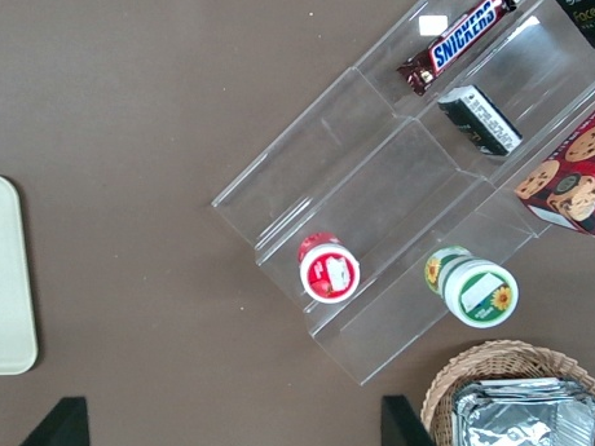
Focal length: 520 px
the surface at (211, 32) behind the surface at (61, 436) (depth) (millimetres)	462
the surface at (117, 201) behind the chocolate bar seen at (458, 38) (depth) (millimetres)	115
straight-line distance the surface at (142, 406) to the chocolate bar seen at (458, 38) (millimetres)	567
